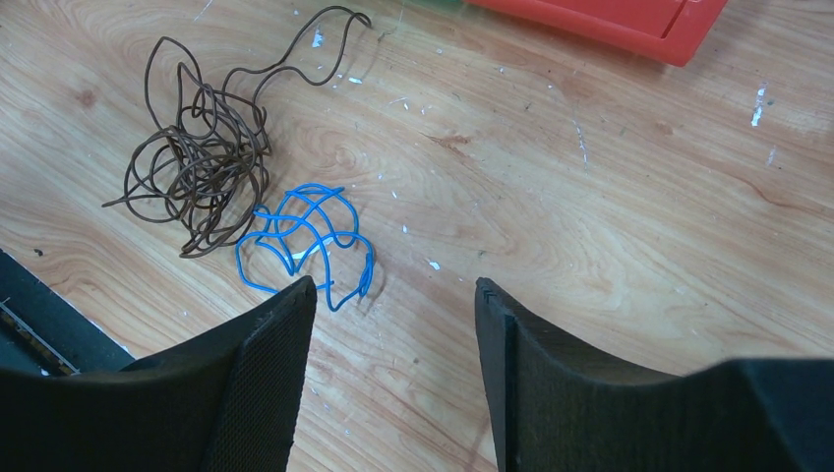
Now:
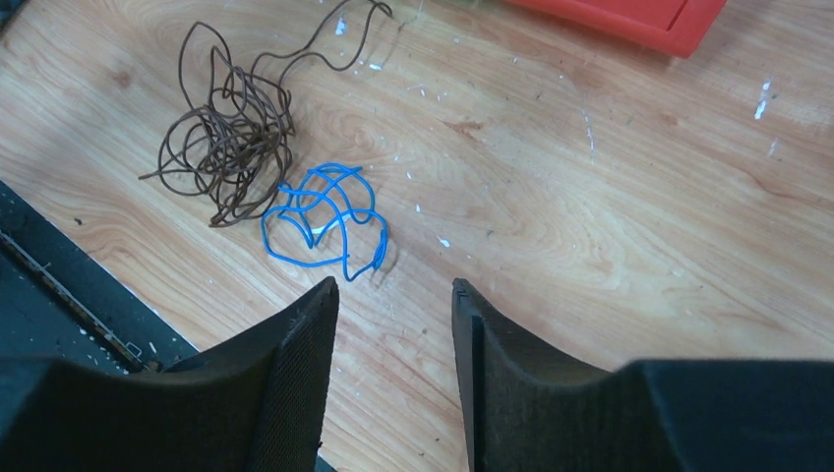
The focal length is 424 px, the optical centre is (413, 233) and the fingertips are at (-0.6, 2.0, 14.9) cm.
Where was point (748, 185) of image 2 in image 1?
[749, 195]
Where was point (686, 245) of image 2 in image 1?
[688, 260]
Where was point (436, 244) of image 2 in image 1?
[425, 267]
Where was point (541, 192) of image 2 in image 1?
[534, 208]
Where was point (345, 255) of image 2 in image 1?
[329, 281]
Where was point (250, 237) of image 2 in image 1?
[226, 264]
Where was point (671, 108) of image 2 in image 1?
[665, 117]
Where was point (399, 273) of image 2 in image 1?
[387, 299]
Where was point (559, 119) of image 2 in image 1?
[549, 131]
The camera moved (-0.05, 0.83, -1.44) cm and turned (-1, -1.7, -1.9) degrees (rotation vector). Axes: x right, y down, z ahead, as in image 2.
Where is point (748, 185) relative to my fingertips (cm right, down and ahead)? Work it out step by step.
Match in image 1: (749, 195)
Lens distortion: small
With the camera's turn undone = (749, 195) rotated by (1, 1.7, 1.9) degrees = (772, 198)
Parallax in x = 772 - 748 = 24 px
Pixels from centre = 772 - 413 = 359 px
Depth = (focal length · move right - pixels from centre · move ahead) / parallax = (424 · (-0.05) - 359 · (-1.44)) / 24 = (-21.2 - (-516.96)) / 24 = 495.76 / 24 = 20.7 cm
Right of the camera ≈ 16.6 cm
Down from the camera ≈ -2.4 cm
Offset = (right, down, depth) - fingertips = (16.6, -2.4, 20.7) - (-0.6, 2.0, 14.9) = (17.2, -4.4, 5.8) cm
Between the fingers? no
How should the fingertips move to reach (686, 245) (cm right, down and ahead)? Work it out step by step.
Match in image 1: (688, 260)
Lens distortion: small
With the camera's turn undone = (688, 260) rotated by (1, 1.7, 1.9) degrees = (705, 263)
Parallax in x = 705 - 686 = 19 px
Pixels from centre = 705 - 413 = 292 px
Depth = (focal length · move right - pixels from centre · move ahead) / parallax = (424 · (-0.05) - 292 · (-1.44)) / 19 = (-21.2 - (-420.48)) / 19 = 399.28 / 19 = 21.0 cm
Right of the camera ≈ 13.7 cm
Down from the camera ≈ 0.6 cm
Offset = (right, down, depth) - fingertips = (13.7, 0.6, 21.0) - (-0.6, 2.0, 14.9) = (14.3, -1.4, 6.1) cm
Between the fingers? no
